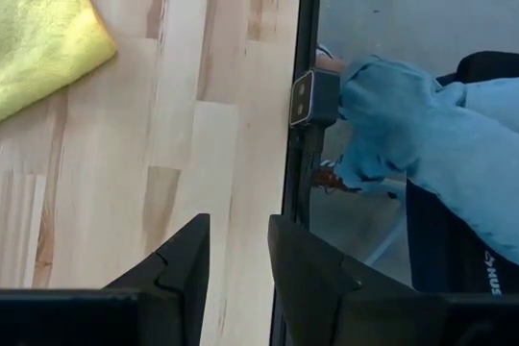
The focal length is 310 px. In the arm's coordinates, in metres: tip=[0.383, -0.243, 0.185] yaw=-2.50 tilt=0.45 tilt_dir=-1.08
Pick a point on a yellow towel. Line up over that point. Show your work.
Yellow towel: at (46, 39)
Going straight down, the gripper lands at: (213, 214)
Offset right in the image ≈ -0.159 m
Offset up in the image ≈ 0.163 m
Image right, in the arm's axes = (cos(yaw), sin(yaw)) = (cos(-2.50), sin(-2.50)) = (-0.801, -0.598)
Image up, in the arm's axes = (-sin(yaw), cos(yaw)) = (0.598, -0.801)
Move = offset right * image right + offset up * image up = -0.159 * (-0.801, -0.598) + 0.163 * (0.598, -0.801) = (0.225, -0.035) m
Target = tip + move = (0.383, -0.243) + (0.225, -0.035) = (0.608, -0.278) m
Length of the move = sqrt(0.225^2 + (-0.035)^2) = 0.228 m
Already lined up (within 0.02 m)? 0.228 >= 0.02, so no
